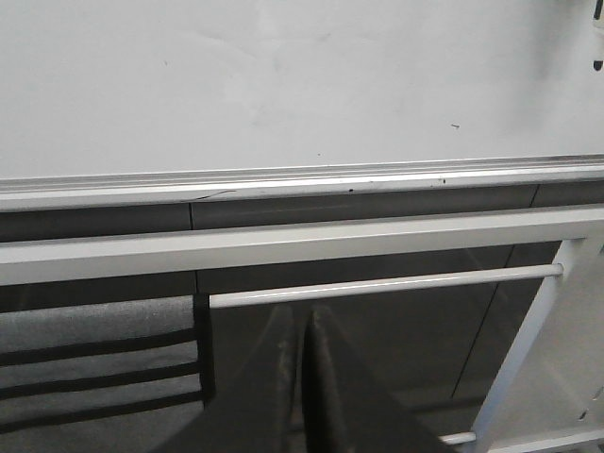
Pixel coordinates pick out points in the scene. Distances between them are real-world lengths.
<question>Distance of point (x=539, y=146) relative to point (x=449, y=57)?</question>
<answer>roughly 98 millimeters</answer>
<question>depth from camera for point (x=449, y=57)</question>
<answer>I'd estimate 256 millimeters.</answer>
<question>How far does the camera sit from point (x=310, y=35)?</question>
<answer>Roughly 236 millimeters.</answer>
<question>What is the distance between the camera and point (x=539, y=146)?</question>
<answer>Roughly 305 millimeters.</answer>
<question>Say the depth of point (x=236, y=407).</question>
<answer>It's 71 millimeters away.</answer>
